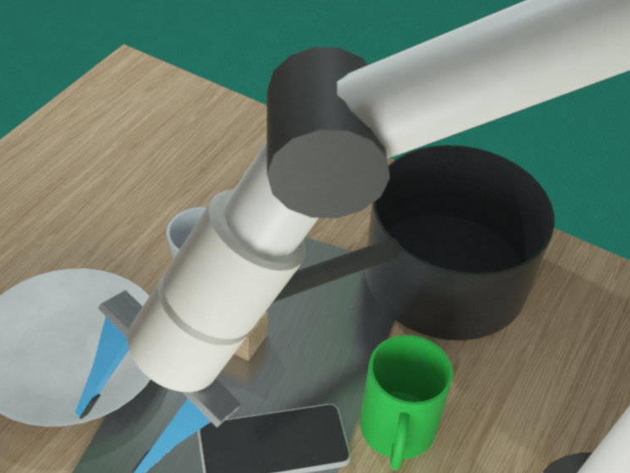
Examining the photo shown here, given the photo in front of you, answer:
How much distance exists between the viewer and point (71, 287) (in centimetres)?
104.0

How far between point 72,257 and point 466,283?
45.8 centimetres

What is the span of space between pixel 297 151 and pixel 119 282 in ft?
2.104

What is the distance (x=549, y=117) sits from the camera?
2.651m

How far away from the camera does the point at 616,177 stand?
2.495 m

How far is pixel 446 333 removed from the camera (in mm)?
1030

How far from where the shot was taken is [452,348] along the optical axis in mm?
1034

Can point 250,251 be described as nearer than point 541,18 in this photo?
No

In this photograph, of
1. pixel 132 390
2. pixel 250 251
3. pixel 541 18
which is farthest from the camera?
pixel 132 390

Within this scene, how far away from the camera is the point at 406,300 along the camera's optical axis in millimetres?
1016

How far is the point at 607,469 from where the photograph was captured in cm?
66.5

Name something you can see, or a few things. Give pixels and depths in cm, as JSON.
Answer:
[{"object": "plate", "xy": [53, 348], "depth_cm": 99.6}, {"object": "phone", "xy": [273, 445], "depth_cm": 92.6}, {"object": "pot", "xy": [450, 231], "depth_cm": 114.7}, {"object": "mug", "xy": [406, 380], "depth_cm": 97.0}]

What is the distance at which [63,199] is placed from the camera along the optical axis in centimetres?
115.5

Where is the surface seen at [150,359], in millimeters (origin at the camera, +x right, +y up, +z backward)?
(-96, -72, -545)

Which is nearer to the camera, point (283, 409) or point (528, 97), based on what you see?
point (528, 97)

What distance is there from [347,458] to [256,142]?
1.597ft

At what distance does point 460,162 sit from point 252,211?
0.654 meters

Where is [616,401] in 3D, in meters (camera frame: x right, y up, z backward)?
(0.324, -0.176, -0.999)
